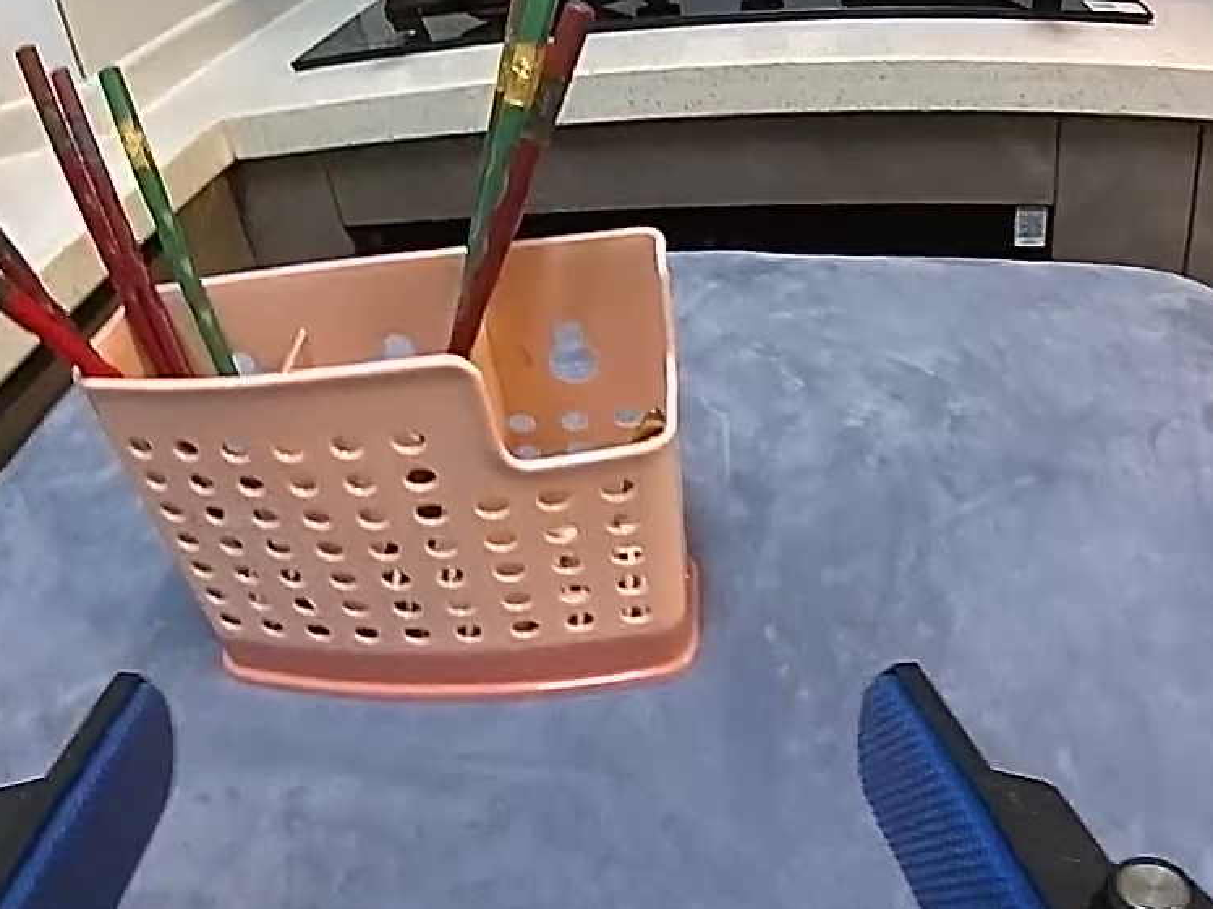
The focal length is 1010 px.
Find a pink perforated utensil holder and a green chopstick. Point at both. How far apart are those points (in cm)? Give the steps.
Pink perforated utensil holder: at (379, 514), depth ≈ 31.1 cm
Green chopstick: at (119, 98), depth ≈ 31.3 cm
Gap across the image ≈ 16.8 cm
Depth gap = 31.3 - 31.1 = 0.2 cm
Distance = sqrt(gap across the image^2 + depth gap^2) = sqrt(16.8^2 + 0.2^2) = 16.8 cm
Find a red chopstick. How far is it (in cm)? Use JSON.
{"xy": [38, 318], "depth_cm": 27.8}
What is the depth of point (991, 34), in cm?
65.2
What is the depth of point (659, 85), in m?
0.698
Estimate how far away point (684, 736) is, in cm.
32.6
